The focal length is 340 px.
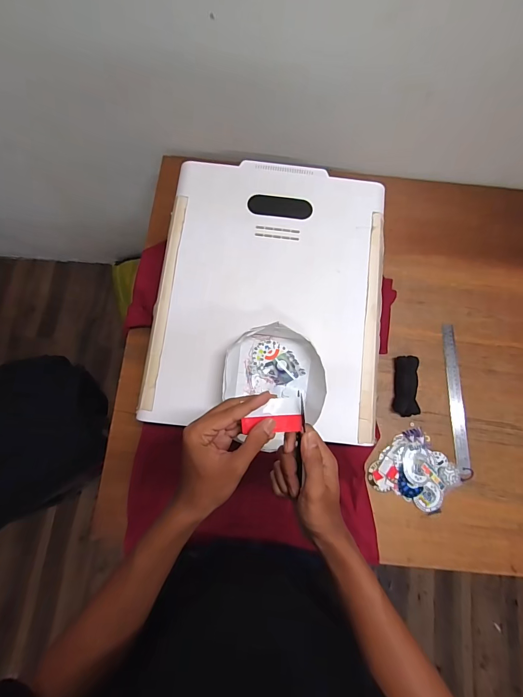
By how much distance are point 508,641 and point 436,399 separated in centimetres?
137.5

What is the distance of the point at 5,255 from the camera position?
176.0 cm

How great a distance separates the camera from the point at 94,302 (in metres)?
1.60

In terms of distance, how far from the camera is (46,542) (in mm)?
1371

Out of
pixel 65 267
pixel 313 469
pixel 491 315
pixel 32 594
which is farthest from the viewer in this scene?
pixel 65 267

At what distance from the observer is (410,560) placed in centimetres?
68.5

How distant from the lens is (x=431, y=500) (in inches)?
27.71

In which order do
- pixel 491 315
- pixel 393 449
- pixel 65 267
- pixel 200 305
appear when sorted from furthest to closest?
pixel 65 267, pixel 491 315, pixel 393 449, pixel 200 305

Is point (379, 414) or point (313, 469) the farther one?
point (379, 414)

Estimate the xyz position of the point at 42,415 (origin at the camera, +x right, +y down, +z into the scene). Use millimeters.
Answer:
(-683, 208, 1061)

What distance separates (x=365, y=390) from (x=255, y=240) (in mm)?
337

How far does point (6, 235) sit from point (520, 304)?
212.3 centimetres

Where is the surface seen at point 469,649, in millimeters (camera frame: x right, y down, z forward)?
(840, 1213, 1375)

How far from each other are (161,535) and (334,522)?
0.19 m

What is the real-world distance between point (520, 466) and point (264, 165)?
0.83 metres

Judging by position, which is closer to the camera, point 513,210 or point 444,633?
point 513,210

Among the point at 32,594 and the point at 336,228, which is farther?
the point at 32,594

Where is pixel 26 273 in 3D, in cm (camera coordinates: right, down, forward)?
(-116.1, -37.2, 168.2)

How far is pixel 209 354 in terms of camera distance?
0.60 m

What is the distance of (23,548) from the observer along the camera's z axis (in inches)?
53.43

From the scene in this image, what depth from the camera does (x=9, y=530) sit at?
1.37m

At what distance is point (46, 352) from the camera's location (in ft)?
5.08

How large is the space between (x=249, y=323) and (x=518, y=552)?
718mm
